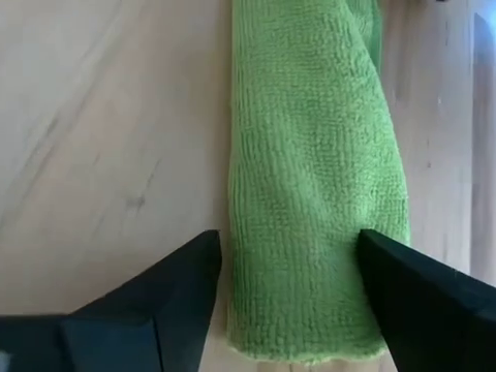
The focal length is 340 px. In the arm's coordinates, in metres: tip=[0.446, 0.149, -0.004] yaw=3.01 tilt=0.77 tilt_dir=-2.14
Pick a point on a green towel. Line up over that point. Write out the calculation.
Green towel: at (317, 184)
Where the gripper would land: (287, 244)
Gap right in the image ≈ 0.005 m
Gap up in the image ≈ 0.018 m
Image right, in the arm's axes = (cos(yaw), sin(yaw)) = (cos(3.01), sin(3.01)) = (-0.991, 0.131)
Image up, in the arm's axes = (-sin(yaw), cos(yaw)) = (-0.131, -0.991)
Move = gap right · image right + gap up · image up = 0.005 · (-0.991, 0.131) + 0.018 · (-0.131, -0.991) = (-0.007, -0.017) m
New position = tip + move = (0.446, 0.149) + (-0.007, -0.017) = (0.439, 0.132) m
Distance to move = √((-0.007)² + (-0.017)²) = 0.018 m
Lined up to begin with (within 0.02 m)? 0.018 < 0.02, so yes
